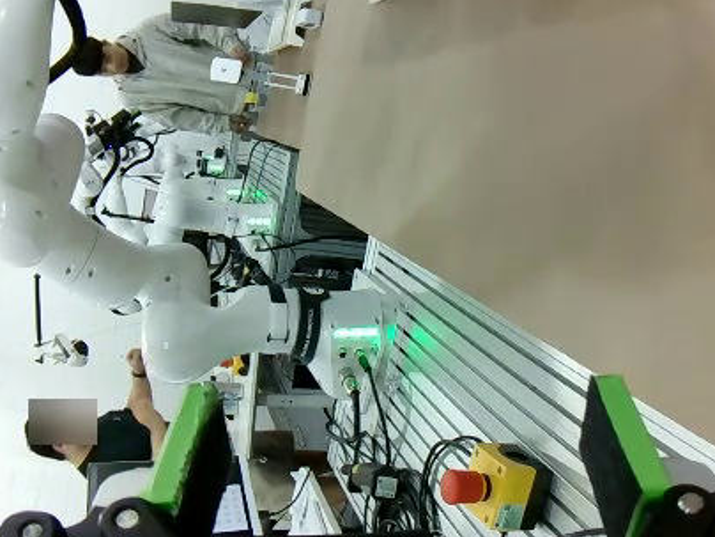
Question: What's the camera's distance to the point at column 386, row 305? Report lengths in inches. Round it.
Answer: 42 in

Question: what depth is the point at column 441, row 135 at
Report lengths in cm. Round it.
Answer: 62 cm

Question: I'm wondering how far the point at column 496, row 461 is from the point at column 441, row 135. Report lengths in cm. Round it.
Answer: 33 cm

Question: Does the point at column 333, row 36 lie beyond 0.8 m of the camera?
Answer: yes

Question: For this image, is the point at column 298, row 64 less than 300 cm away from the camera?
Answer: yes

